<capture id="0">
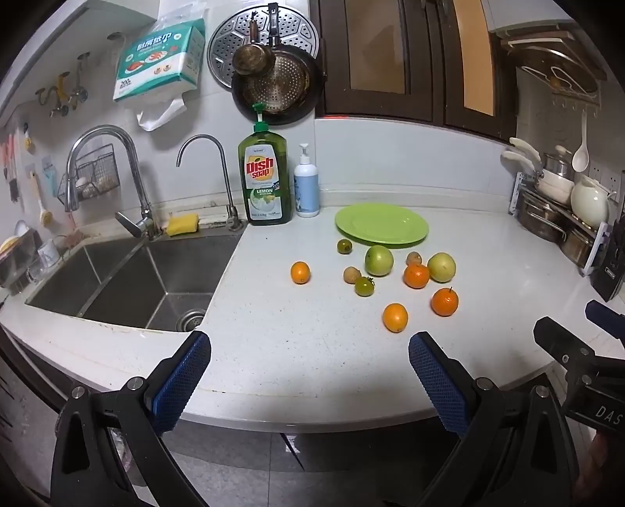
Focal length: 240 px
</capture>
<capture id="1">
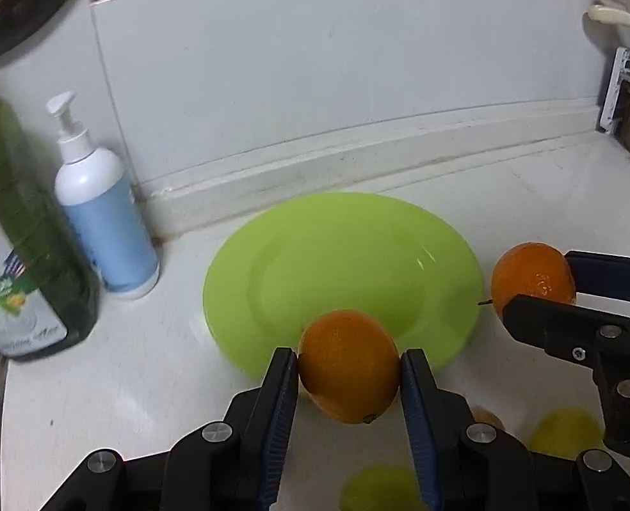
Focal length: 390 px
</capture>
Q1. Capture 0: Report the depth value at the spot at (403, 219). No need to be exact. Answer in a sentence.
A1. The spot at (403, 219) is at a depth of 0.56 meters.

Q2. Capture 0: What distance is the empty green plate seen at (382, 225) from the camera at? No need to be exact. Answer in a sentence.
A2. The camera is separated from the empty green plate seen at (382, 225) by 0.54 meters.

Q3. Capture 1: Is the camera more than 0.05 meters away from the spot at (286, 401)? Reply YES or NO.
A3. YES

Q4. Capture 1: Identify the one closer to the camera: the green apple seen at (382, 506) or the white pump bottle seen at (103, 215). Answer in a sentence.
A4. The green apple seen at (382, 506) and the white pump bottle seen at (103, 215) differ in depth, and the closer of them is the green apple.

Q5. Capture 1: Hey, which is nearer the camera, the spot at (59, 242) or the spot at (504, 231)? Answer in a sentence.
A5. Of the spot at (59, 242) and the spot at (504, 231), the shallower in depth is the spot at (59, 242).

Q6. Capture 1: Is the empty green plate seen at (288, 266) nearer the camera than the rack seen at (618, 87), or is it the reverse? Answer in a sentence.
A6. Of the empty green plate seen at (288, 266) and the rack seen at (618, 87), nearest the camera position is the empty green plate.

